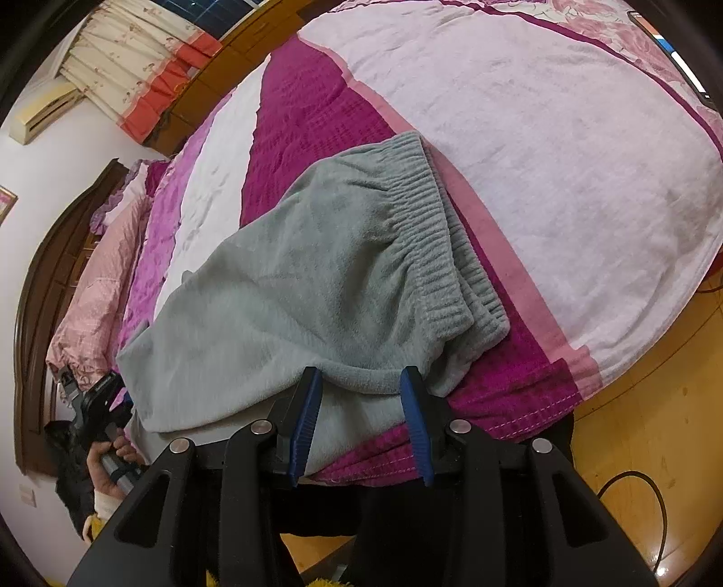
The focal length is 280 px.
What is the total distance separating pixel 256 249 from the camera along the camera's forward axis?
16.6 centimetres

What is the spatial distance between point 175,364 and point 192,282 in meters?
0.077

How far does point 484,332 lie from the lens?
10.6 cm

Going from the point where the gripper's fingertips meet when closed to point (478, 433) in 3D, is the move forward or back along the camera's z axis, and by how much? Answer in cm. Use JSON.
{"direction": "back", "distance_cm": 5.9}

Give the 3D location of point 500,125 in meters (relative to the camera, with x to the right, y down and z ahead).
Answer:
(0.082, -0.105, 0.124)

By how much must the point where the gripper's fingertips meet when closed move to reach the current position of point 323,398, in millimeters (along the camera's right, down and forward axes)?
(-21, 14, 11)

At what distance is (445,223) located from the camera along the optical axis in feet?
0.386

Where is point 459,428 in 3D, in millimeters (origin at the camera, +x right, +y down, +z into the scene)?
(29, 37, 73)

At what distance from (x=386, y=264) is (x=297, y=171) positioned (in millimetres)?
158

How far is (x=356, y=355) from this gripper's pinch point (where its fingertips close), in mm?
12

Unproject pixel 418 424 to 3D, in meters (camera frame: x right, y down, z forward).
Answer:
(0.018, 0.039, 0.082)

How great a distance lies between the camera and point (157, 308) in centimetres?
38.7

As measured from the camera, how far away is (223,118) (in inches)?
26.18

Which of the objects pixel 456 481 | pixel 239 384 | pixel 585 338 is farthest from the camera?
pixel 239 384

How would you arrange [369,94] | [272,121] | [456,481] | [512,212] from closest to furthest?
1. [456,481]
2. [512,212]
3. [369,94]
4. [272,121]

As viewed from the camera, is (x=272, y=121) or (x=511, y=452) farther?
(x=272, y=121)

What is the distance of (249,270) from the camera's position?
0.550ft

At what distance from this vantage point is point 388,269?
128 mm

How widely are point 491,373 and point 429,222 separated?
0.240ft

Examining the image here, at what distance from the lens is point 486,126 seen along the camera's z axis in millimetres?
129

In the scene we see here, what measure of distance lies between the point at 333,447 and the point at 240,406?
6.8cm

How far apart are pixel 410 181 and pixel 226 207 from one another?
27.9 centimetres

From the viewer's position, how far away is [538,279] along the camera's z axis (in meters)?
0.102

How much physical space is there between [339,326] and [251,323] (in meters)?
0.067

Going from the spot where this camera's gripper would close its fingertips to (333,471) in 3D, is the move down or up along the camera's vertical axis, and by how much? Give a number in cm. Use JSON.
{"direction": "down", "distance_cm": 5.9}

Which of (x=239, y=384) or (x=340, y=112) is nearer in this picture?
(x=239, y=384)

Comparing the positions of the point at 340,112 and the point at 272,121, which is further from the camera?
the point at 272,121
